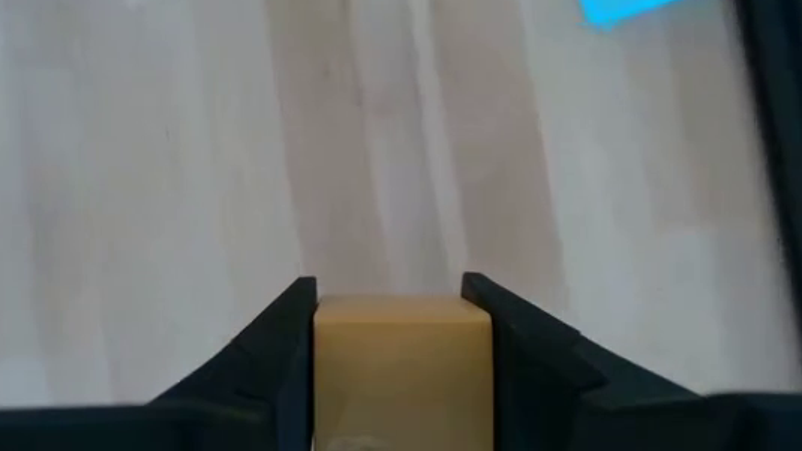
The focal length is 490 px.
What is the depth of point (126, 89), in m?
0.311
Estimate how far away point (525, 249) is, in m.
0.259
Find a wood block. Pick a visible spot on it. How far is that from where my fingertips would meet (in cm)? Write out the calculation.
Where the fingertips would meet: pixel (396, 303), depth ≈ 10.9 cm
Wood block: pixel (402, 346), depth ≈ 8.2 cm
Forward = object depth − fingertip depth = 8.2 − 10.9 = -2.7 cm
Right of the fingertips ≈ -0.2 cm
Down from the fingertips ≈ 0.3 cm
Straight-line distance = √(forward² + right² + down²) = √((-2.7)² + (-0.2)² + 0.3²) = 2.7 cm
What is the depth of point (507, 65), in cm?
26.1
